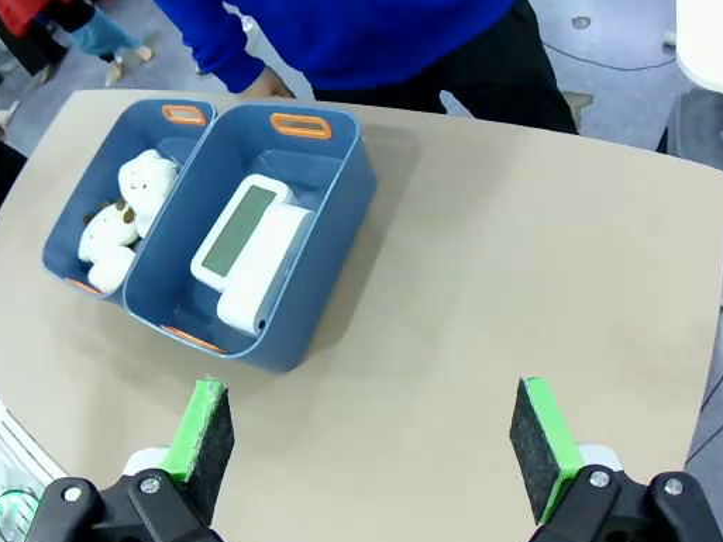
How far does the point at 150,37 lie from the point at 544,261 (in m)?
3.091

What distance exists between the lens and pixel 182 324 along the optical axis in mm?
579

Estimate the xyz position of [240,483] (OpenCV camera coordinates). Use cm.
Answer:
(-12.4, 22.0, 48.9)

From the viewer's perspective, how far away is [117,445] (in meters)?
0.555

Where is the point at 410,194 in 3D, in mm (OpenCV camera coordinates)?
(55, -84, 561)

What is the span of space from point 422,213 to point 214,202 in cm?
25.3

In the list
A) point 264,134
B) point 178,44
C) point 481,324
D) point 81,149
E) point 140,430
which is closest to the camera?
point 481,324

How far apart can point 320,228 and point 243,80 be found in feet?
1.223

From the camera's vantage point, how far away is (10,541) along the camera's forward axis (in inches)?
27.90

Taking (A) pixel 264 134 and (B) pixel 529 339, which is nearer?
(B) pixel 529 339

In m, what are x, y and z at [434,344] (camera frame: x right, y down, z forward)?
(0.070, 0.070, 0.484)

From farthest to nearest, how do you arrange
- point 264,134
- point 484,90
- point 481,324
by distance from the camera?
point 484,90 > point 264,134 > point 481,324

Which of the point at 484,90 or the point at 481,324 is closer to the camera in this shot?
the point at 481,324

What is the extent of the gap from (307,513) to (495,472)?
18.1 cm

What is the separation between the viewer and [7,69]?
3.226 metres

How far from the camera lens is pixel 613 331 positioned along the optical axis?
43.1 cm

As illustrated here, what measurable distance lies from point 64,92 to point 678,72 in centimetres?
338.6

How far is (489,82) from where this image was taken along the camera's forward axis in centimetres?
71.0

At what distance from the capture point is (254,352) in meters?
0.440

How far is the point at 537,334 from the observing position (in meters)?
0.455

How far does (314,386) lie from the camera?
50.6 centimetres

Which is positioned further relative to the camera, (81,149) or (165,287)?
(81,149)

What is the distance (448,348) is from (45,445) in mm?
561
